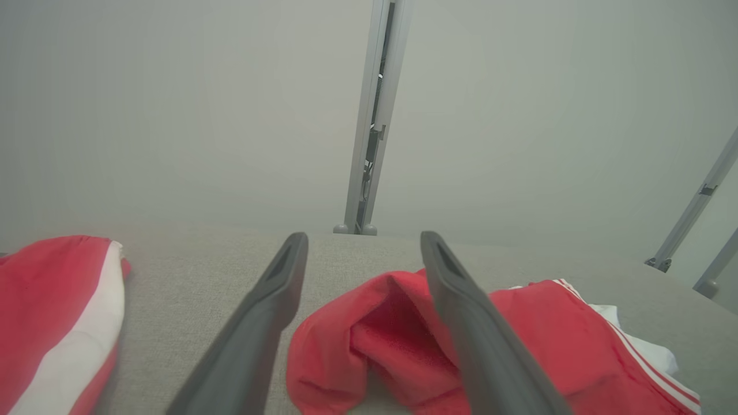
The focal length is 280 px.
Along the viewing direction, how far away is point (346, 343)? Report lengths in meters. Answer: 0.160 meters
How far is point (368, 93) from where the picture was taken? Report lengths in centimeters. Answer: 61.0 centimeters
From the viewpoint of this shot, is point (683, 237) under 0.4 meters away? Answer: no
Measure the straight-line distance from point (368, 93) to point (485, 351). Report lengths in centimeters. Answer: 62.6 centimeters
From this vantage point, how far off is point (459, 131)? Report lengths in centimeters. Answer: 67.1 centimeters
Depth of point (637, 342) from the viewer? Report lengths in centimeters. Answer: 26.6 centimeters
